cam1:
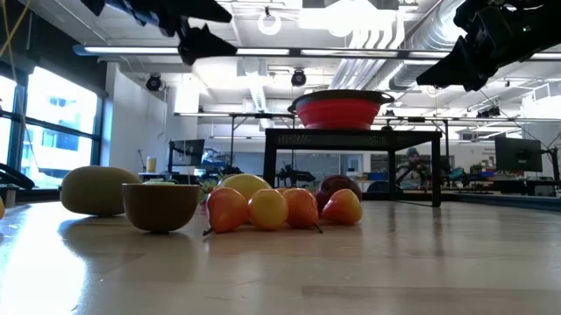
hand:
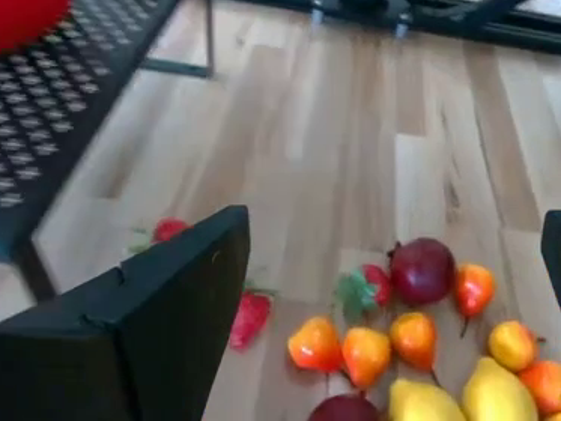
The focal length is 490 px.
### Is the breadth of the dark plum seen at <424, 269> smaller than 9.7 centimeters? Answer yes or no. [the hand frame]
yes

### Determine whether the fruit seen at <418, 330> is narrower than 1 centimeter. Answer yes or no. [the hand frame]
no

